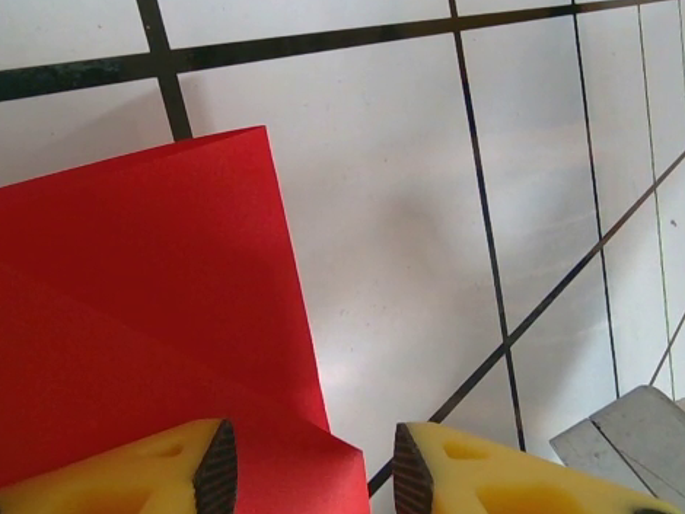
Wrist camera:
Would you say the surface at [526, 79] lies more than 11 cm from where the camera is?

Yes

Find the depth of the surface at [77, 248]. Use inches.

About 3.1 in.

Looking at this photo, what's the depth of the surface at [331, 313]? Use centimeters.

The surface at [331, 313] sits about 12.4 cm away.

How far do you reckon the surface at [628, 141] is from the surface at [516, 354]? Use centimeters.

I'd say 15.8 cm.

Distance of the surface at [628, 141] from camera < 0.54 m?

Yes

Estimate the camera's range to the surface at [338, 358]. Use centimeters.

12.7 cm.

